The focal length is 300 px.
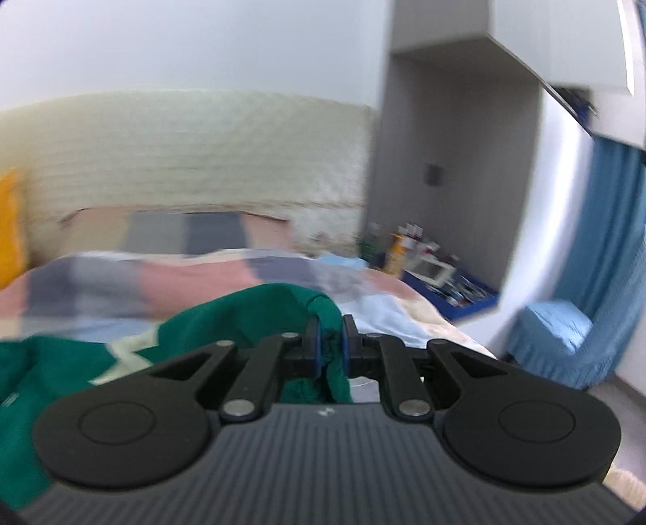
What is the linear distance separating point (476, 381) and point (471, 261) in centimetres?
114.2

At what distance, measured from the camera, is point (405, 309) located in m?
0.679

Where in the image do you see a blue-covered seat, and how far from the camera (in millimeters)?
(556,339), 814 millimeters

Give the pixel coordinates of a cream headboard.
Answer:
(194, 161)

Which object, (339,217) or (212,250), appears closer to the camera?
(212,250)

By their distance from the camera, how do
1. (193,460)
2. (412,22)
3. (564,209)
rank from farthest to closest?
1. (564,209)
2. (412,22)
3. (193,460)

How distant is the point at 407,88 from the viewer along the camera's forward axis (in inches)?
39.50

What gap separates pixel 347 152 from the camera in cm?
101.3

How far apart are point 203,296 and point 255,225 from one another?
359 mm

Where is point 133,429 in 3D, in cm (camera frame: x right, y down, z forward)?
(-4.0, 3.8, 4.1)

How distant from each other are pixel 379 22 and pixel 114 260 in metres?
1.260

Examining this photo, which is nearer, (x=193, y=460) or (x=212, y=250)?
(x=193, y=460)

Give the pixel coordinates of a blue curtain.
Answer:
(606,225)

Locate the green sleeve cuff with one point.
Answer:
[332, 355]

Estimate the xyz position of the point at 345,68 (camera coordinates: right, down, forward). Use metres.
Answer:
(0.067, -0.682, 0.970)

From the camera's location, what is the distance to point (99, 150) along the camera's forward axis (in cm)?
65.6

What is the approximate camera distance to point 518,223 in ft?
2.901

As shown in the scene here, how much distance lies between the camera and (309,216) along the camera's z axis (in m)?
1.014

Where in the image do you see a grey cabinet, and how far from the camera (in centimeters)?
(451, 161), 112.7 centimeters

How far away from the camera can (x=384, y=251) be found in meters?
1.164

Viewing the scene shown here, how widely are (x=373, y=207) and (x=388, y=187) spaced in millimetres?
100

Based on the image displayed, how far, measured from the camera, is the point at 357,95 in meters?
1.027
